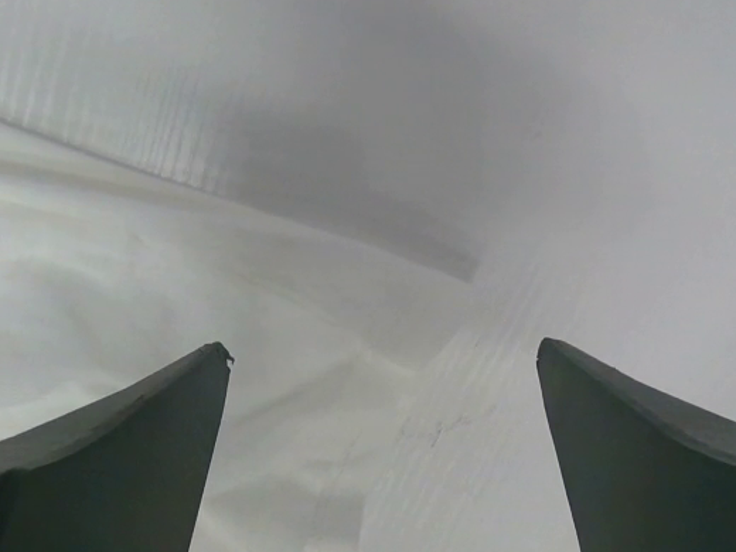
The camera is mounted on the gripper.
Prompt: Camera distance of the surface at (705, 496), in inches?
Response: 2.8 inches

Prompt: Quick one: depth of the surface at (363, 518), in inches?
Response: 9.1 inches

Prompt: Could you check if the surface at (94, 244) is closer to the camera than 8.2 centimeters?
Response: No

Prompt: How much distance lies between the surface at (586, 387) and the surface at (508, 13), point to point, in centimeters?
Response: 13.1 centimeters

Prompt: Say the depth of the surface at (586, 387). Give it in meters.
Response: 0.114 meters

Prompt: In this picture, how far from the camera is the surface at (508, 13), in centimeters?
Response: 18.4 centimeters

